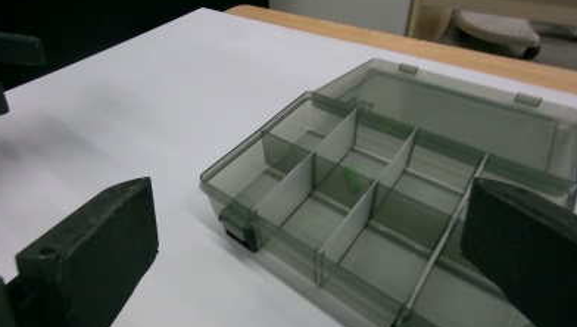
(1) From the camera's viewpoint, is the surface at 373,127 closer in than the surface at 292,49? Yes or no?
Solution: Yes
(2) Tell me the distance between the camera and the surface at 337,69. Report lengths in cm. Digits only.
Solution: 38.9
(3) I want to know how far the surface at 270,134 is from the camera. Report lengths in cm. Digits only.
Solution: 24.3
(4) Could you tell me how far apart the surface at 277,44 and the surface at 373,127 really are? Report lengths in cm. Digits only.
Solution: 24.8
